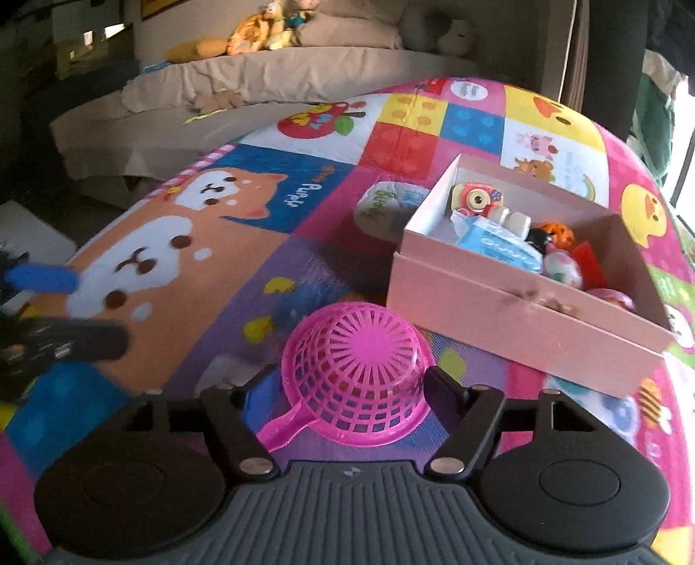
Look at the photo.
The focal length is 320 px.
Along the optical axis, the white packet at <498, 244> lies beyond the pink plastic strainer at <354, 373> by 93mm.
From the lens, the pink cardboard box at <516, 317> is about 171mm away.
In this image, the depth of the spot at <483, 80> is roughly 519mm.
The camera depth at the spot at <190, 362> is 183mm.
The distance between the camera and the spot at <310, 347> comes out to 125mm.
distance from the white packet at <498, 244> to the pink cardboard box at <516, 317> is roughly 61mm
